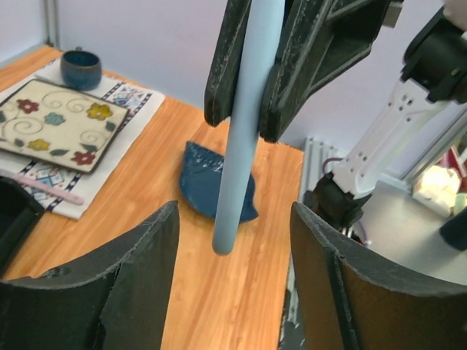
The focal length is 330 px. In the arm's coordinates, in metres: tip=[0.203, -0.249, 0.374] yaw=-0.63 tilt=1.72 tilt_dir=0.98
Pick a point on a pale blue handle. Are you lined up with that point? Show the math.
Pale blue handle: at (261, 35)
Spot straight below the gripper: (234, 207)
Offset right in the image: about -0.014 m (measured in the arm's xy plane; from this camera angle, the point appears right of the landing spot)
Offset up in the image: about -0.014 m (measured in the arm's xy plane; from this camera angle, the point appears above the landing spot)
Image right, in the arm's axes = (cos(yaw), sin(yaw)) = (cos(-0.63), sin(-0.63)) = (0.808, -0.589)
Image up, in the arm's axes = (-sin(yaw), cos(yaw)) = (0.589, 0.808)
Move = offset right * image right + offset up * image up = -0.014 * (0.808, -0.589) + (-0.014) * (0.589, 0.808) = (-0.020, -0.003) m
Goal = tip + move = (0.203, -0.249) + (-0.020, -0.003) = (0.183, -0.252) m
Distance to move = sqrt((-0.020)^2 + (-0.003)^2) = 0.02022 m
Lined up (within 0.02 m)? 0.02022 >= 0.02, so no
